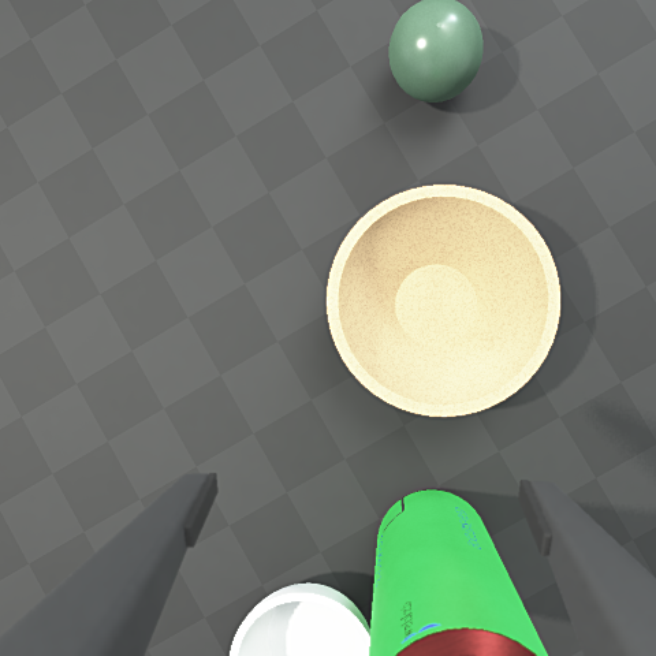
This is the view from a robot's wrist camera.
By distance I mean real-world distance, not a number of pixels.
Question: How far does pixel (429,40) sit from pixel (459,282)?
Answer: approx. 10.7 centimeters

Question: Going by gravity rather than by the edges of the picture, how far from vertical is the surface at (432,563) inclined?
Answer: approx. 0°

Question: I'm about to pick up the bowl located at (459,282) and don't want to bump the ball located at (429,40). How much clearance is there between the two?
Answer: approx. 4.6 centimeters

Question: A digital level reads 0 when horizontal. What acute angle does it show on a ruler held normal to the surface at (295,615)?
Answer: approx. 90°

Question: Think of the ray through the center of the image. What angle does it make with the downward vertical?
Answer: approx. 7°

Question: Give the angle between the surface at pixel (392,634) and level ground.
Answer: approx. 90°

